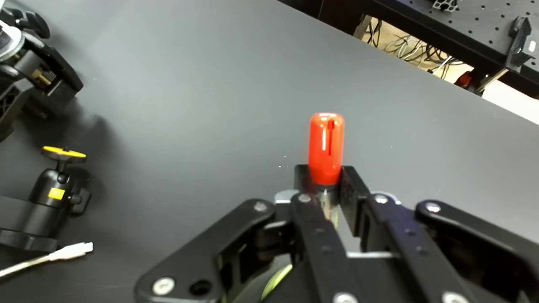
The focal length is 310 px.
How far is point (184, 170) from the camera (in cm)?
32.4
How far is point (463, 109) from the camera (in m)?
0.38
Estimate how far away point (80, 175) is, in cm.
31.4
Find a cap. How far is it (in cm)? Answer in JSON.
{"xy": [326, 147], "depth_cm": 15.5}
